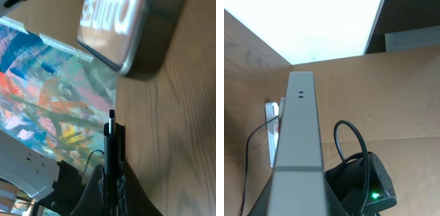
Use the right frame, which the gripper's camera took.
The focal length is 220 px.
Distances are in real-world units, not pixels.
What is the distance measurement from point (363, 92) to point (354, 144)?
0.253 meters

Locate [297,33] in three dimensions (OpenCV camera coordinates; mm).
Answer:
(-115, -243, 702)

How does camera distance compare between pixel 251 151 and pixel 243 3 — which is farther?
pixel 251 151

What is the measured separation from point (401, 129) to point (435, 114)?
0.157m

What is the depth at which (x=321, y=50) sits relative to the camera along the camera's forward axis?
950mm

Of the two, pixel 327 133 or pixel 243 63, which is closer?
pixel 243 63

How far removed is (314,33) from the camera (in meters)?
0.724

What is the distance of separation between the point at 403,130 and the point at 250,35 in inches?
30.74

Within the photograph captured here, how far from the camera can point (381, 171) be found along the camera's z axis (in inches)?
11.46

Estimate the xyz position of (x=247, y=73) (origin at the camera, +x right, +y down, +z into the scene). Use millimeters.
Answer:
(-232, -95, 576)

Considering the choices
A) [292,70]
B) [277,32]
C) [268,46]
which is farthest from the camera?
[292,70]

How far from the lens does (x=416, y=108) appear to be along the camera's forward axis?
3.462 ft

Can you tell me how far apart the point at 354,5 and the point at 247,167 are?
1.600ft

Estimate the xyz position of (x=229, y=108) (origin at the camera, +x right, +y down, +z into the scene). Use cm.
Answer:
(-22.8, 0.2, 45.8)

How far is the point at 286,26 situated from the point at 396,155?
75.5 cm

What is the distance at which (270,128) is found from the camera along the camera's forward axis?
0.679 metres

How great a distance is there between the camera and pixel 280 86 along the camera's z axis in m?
0.891

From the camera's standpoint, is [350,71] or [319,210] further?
[350,71]

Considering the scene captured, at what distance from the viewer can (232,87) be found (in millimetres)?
485

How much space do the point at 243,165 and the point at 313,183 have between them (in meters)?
0.489

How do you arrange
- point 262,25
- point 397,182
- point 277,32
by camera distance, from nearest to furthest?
1. point 262,25
2. point 277,32
3. point 397,182

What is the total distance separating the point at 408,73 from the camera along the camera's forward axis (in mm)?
1068

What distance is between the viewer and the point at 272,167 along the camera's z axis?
682 millimetres
